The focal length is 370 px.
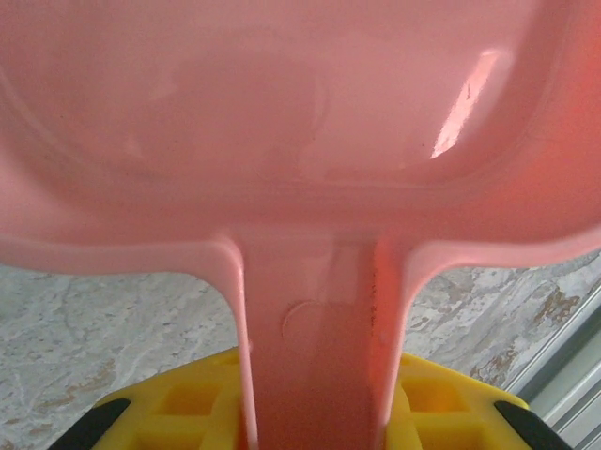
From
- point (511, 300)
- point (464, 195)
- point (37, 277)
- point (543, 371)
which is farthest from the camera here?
point (543, 371)

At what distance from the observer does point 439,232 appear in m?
0.061

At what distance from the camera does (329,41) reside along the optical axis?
3.17 inches

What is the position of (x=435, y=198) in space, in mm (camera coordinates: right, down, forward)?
(28, -6, 80)

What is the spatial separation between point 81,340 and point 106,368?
15mm

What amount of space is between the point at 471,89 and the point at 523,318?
0.357 ft

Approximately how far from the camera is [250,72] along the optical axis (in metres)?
0.081

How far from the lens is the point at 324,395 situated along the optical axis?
63 mm

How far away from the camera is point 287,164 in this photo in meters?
0.086

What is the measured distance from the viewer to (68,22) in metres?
0.075

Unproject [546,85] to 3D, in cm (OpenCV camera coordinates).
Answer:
(5.5, -3.2, 8.4)

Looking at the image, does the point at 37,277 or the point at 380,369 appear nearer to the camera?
the point at 380,369

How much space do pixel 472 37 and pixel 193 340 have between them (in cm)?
12.3

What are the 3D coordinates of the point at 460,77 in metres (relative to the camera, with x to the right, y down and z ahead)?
(0.037, -0.035, 0.086)

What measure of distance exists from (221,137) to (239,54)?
0.018 m

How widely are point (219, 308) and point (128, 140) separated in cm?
6.4

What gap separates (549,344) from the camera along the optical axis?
6.45 inches

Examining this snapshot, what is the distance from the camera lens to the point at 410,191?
0.273 ft

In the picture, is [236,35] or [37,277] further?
[37,277]

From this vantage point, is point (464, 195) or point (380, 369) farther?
point (464, 195)

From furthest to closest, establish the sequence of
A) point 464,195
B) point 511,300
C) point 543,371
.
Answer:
point 543,371, point 511,300, point 464,195

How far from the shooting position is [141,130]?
8.3 centimetres

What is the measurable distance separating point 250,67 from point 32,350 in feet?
0.379
